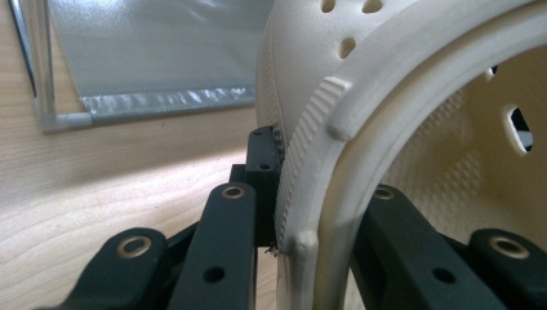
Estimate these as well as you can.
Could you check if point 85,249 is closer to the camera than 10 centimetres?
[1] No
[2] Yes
1
